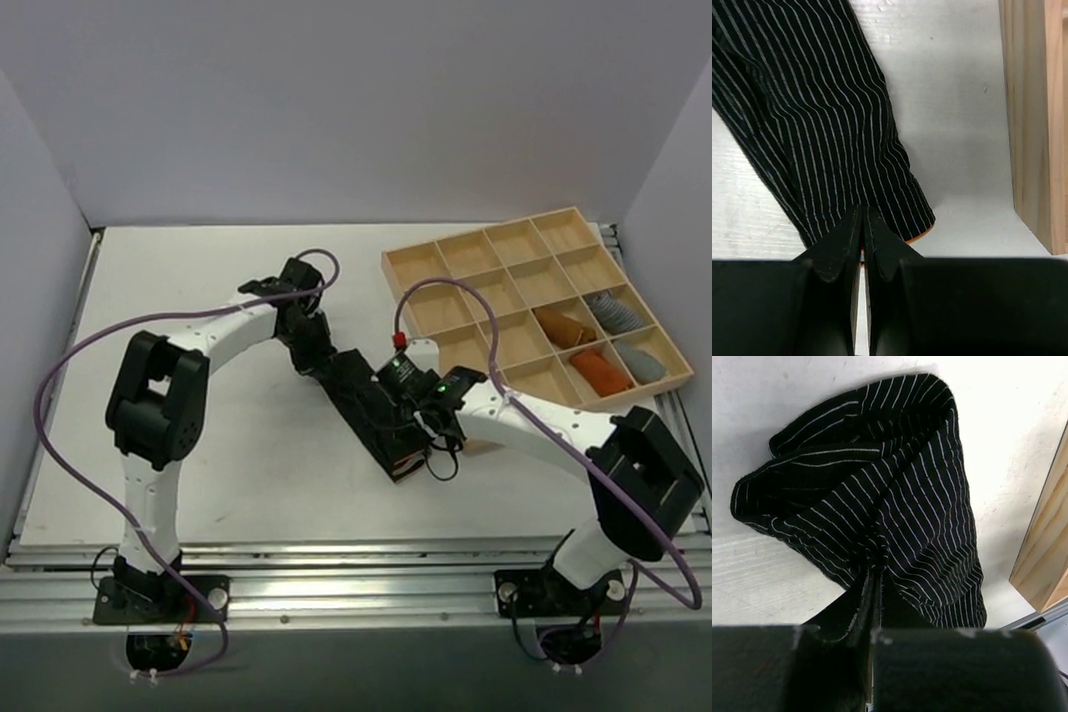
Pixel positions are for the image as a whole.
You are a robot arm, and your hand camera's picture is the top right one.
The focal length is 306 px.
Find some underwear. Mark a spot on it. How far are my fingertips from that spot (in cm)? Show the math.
Where the fingertips would meet: pixel (857, 207), depth ~ 14.9 cm
Underwear: pixel (810, 101), depth ~ 17.7 cm
Ahead = object depth - fingertip depth = 17.7 - 14.9 = 2.8 cm
Right of the fingertips ~ -2.7 cm
Down from the fingertips ~ -5.8 cm
Straight-line distance = sqrt(ahead**2 + right**2 + down**2) = sqrt(2.8**2 + (-2.7)**2 + (-5.8)**2) = 7.0 cm
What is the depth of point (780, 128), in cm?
18.4
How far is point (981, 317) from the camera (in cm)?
3.0
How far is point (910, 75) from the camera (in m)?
0.176
